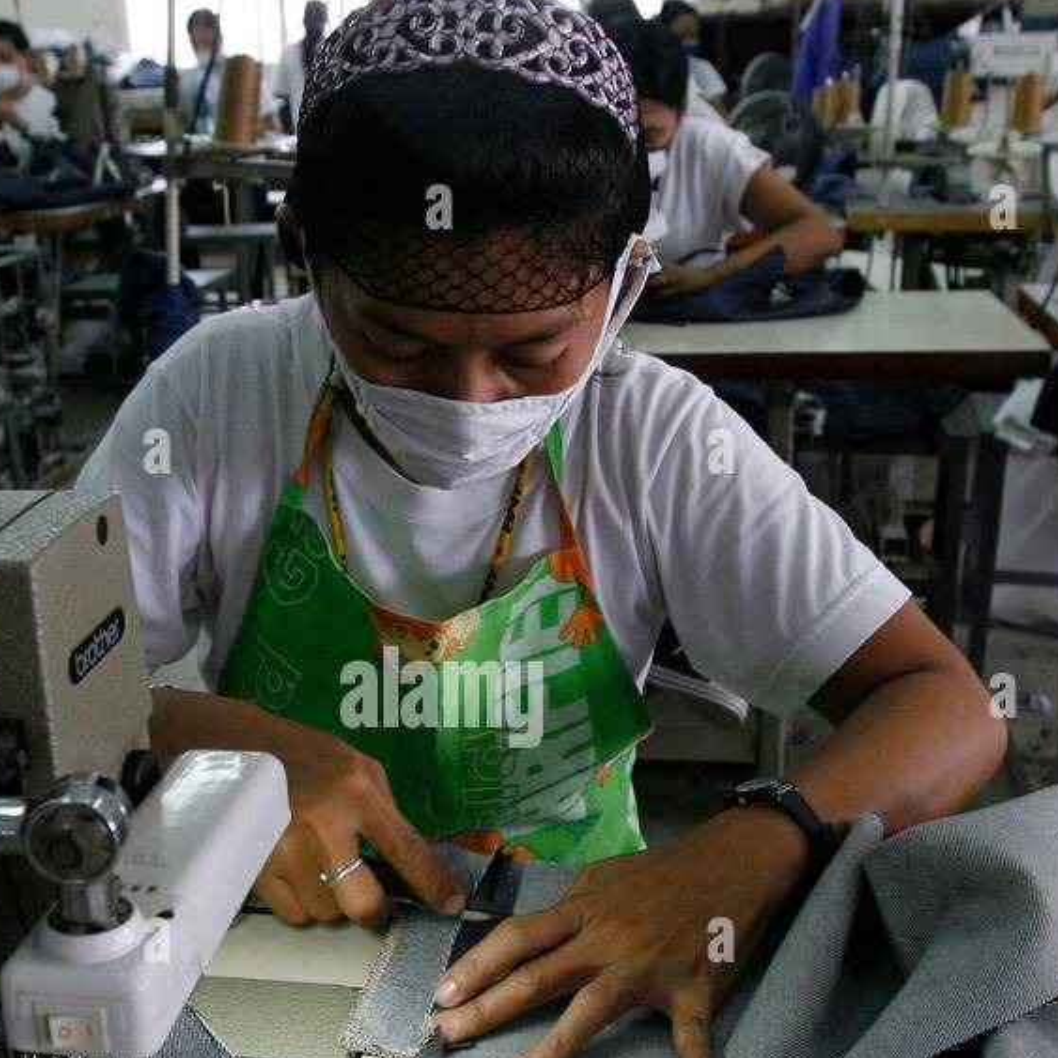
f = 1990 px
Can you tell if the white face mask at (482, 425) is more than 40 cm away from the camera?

Yes.

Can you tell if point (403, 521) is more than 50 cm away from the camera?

Yes.

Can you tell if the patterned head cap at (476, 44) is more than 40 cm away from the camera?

Yes.

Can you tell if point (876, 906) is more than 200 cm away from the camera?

No.

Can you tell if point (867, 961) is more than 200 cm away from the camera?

No.

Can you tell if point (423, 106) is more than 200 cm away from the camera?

No.

